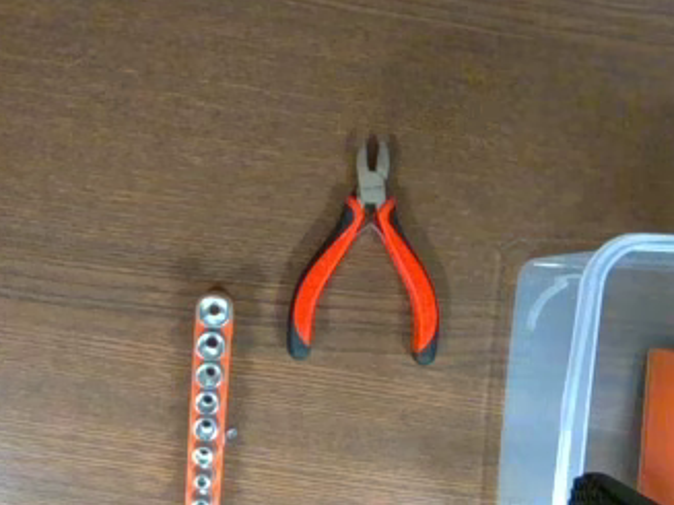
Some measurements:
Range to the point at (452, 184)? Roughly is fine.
343 mm.
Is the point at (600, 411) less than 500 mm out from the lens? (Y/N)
Y.
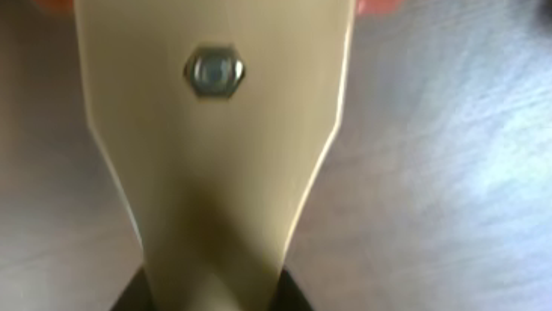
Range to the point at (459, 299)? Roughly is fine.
192 mm.
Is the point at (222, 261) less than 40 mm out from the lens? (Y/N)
N.
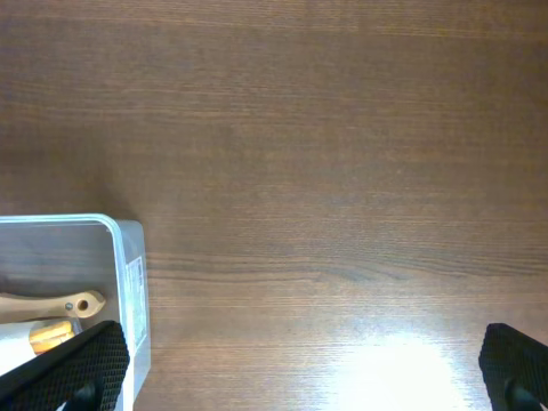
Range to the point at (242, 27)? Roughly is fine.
401 mm.
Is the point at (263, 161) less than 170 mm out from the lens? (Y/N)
N.
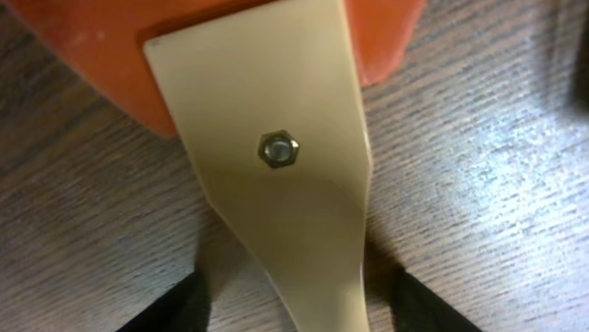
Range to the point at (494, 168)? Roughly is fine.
80 mm.
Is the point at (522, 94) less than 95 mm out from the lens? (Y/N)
Y.
